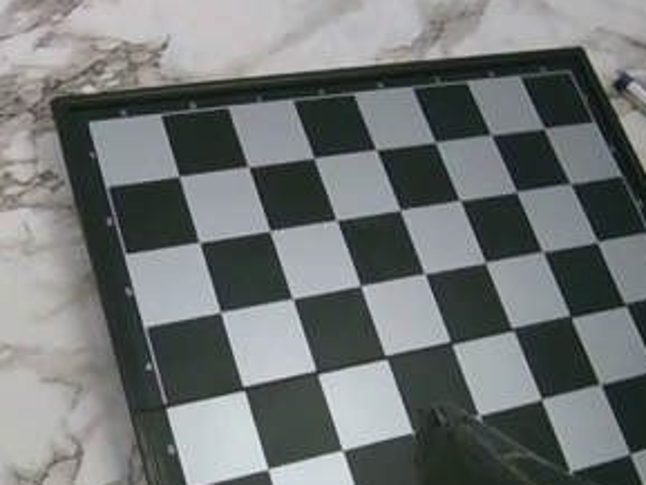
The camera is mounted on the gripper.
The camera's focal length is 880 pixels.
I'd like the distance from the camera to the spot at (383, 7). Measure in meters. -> About 0.541 meters
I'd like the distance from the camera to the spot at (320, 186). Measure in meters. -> About 0.441 meters
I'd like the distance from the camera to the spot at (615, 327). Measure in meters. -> About 0.464 meters
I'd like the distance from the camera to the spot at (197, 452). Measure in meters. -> About 0.359 meters
